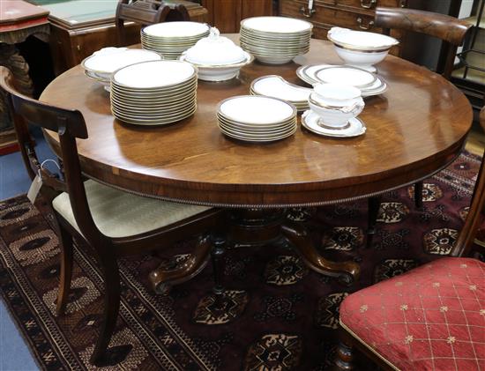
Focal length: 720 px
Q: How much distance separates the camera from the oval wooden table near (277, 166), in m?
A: About 1.953 meters.
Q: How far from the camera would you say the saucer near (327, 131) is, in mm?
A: About 2094 millimeters.
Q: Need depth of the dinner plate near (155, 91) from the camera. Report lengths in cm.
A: About 204.5 centimeters.
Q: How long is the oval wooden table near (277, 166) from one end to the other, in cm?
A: About 113.7 centimeters.
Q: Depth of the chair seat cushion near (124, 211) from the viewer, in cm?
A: About 227.7 centimeters.
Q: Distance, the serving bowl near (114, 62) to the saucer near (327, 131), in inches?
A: About 30.6 inches.
